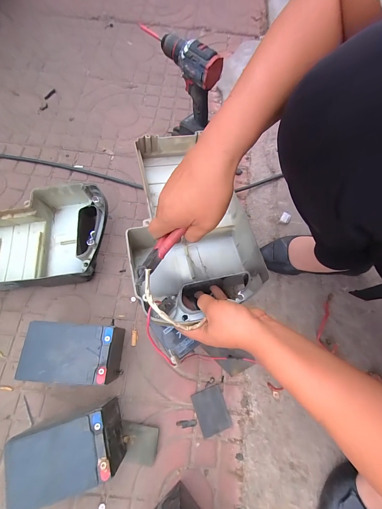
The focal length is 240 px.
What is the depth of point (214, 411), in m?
0.476
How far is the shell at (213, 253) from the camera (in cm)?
45.9
